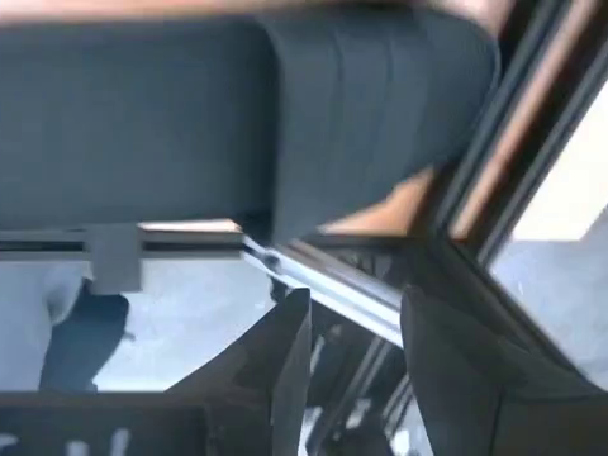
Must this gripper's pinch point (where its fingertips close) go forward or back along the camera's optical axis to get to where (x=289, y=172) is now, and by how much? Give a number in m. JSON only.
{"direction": "forward", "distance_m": 0.070}

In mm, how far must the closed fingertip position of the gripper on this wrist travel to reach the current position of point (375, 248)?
169

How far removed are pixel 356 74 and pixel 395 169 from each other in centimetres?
5.8

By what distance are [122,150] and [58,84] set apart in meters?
0.032

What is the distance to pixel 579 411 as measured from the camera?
0.044 metres

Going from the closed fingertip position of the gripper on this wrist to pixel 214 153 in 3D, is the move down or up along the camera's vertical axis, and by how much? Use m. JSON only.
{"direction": "up", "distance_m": 0.052}

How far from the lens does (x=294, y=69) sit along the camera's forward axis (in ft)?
0.500

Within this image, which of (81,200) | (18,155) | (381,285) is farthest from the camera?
(381,285)

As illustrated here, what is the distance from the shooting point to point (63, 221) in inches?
7.22

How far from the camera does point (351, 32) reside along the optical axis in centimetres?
15.7

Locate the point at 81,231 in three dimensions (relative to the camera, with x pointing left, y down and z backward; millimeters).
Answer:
(108, 2, -205)

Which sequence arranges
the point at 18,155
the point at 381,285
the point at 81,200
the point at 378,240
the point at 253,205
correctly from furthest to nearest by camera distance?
the point at 378,240
the point at 381,285
the point at 253,205
the point at 81,200
the point at 18,155

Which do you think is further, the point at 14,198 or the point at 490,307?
the point at 490,307

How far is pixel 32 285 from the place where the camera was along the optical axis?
21.6cm

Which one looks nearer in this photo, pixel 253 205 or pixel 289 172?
pixel 289 172

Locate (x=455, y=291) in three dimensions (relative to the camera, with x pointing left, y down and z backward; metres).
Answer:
(-0.089, 0.037, -0.237)

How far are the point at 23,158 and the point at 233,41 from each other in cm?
9.1

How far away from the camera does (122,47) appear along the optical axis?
0.148m

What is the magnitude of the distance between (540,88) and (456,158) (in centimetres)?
5.6

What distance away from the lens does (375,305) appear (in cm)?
23.2

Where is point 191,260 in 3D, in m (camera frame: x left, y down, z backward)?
(0.062, 0.018, -0.232)

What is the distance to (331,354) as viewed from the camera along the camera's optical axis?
0.314 meters

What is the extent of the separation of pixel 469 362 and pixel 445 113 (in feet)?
0.535

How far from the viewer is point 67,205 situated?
0.178 m

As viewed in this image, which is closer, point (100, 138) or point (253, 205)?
point (100, 138)

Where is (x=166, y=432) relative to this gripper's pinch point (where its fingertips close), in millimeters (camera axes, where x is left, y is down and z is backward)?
(27, -1, 72)

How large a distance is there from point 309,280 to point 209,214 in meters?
0.071
